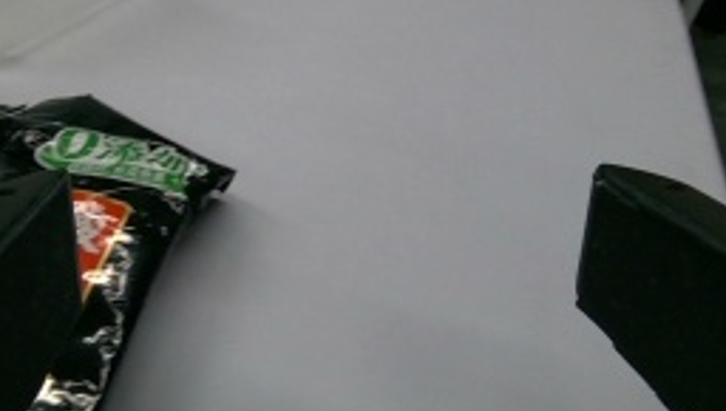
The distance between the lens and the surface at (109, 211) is 13.4 centimeters.
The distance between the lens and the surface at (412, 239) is 19.4 centimeters.
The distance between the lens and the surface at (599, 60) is 30.8 centimeters.
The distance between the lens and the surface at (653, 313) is 8.7 centimeters.
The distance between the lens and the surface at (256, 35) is 28.0 centimeters.
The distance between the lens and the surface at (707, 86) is 178.5 centimeters.
